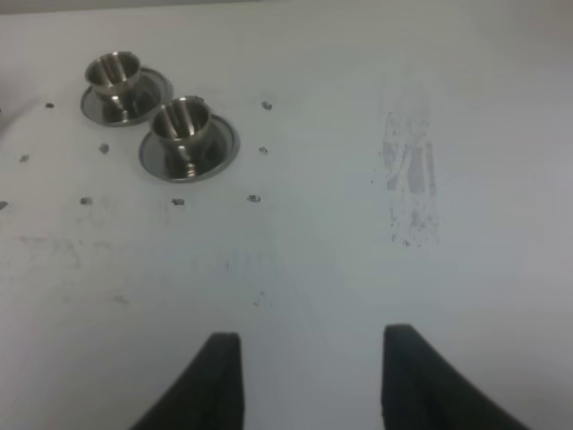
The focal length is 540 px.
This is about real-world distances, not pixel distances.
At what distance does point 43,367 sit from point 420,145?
37.0 cm

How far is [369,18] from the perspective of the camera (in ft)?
2.166

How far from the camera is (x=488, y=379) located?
0.364 metres

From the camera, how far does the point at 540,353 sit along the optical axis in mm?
372

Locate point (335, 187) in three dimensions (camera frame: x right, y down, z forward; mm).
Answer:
(46, -28, 487)

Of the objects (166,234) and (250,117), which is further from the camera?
(250,117)

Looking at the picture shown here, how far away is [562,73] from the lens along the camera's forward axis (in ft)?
1.826

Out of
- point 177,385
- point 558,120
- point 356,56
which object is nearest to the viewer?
point 177,385

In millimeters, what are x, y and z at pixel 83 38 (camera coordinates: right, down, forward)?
(-255, -228, 692)

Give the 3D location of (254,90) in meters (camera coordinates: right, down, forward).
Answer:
(-0.033, -0.139, 0.591)

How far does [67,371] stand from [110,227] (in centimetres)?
13.4

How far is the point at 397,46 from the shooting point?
61.7cm

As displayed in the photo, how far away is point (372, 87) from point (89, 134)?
0.993 feet

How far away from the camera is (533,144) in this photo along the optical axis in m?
0.496

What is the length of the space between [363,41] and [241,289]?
0.354 m

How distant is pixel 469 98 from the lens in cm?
54.6

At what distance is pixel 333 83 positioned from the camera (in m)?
0.585

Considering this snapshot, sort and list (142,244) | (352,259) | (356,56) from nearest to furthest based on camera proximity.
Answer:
1. (352,259)
2. (142,244)
3. (356,56)

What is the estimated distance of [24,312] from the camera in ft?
1.427

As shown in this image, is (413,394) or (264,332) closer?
(413,394)

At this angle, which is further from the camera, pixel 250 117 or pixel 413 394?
pixel 250 117

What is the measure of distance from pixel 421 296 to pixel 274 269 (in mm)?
116

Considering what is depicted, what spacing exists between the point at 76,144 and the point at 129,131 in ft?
0.180
